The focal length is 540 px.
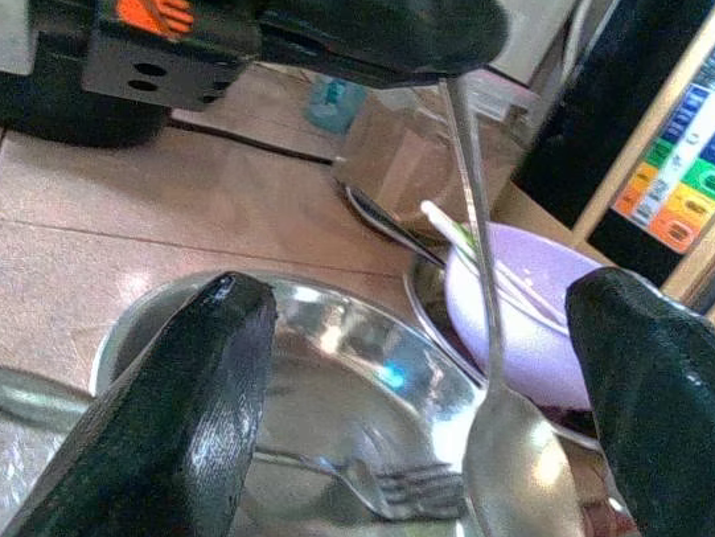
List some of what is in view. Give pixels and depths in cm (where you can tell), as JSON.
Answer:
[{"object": "metal spoon", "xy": [524, 476]}, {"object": "fork", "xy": [356, 476], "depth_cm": 21.1}]

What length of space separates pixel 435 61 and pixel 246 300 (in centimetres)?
7.5

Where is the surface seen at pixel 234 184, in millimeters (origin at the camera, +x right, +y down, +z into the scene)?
(-92, -63, 401)

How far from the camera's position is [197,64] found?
9.2cm

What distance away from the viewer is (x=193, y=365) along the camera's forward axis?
2.63 inches

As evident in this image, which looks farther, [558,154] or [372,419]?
[558,154]

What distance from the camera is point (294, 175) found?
1.524 feet

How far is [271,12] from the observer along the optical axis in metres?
0.095

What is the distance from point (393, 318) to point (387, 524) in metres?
0.096

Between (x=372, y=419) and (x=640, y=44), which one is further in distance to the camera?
(x=640, y=44)

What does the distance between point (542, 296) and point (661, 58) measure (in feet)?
0.651

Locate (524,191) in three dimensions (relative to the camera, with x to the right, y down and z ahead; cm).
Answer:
(14.6, -6.8, 45.9)

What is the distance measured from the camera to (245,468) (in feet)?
0.274

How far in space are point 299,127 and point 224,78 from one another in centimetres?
50.2

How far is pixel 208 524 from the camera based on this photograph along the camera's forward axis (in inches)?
2.57

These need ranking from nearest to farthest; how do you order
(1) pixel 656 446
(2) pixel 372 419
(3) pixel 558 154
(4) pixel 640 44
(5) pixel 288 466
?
1. (1) pixel 656 446
2. (5) pixel 288 466
3. (2) pixel 372 419
4. (4) pixel 640 44
5. (3) pixel 558 154

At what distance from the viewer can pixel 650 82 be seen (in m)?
0.371

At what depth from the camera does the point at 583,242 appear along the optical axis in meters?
0.398
